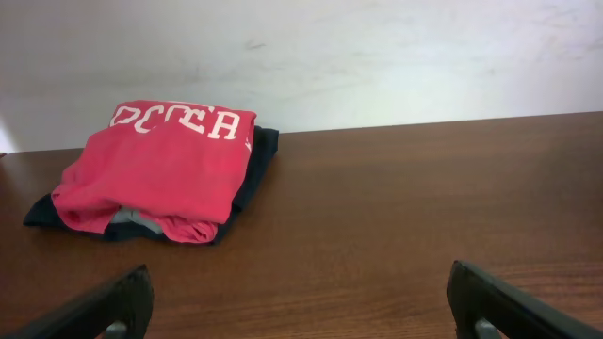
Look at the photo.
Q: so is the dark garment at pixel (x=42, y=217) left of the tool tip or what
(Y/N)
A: Y.
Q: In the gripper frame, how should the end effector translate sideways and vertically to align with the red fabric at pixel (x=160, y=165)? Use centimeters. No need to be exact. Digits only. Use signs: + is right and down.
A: (-16, 7)
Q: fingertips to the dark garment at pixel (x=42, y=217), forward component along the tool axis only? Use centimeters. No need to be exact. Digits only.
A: 25
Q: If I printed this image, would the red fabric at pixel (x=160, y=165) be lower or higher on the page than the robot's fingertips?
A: Higher.
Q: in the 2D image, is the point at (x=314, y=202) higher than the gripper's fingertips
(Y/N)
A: Y.
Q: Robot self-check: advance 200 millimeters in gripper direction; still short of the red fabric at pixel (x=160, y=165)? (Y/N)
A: Y.
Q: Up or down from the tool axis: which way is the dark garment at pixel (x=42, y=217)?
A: down
